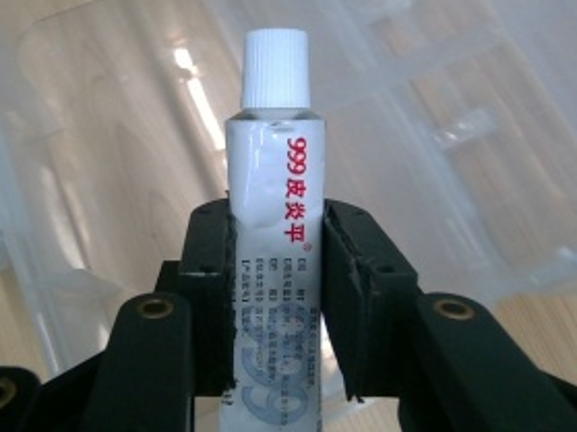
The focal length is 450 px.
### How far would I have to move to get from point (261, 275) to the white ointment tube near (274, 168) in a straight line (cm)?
around 2.3 cm

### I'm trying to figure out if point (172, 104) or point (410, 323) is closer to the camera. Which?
point (410, 323)

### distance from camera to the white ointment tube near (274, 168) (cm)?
around 9.4 cm

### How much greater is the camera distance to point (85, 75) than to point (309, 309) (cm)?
around 20.8 cm

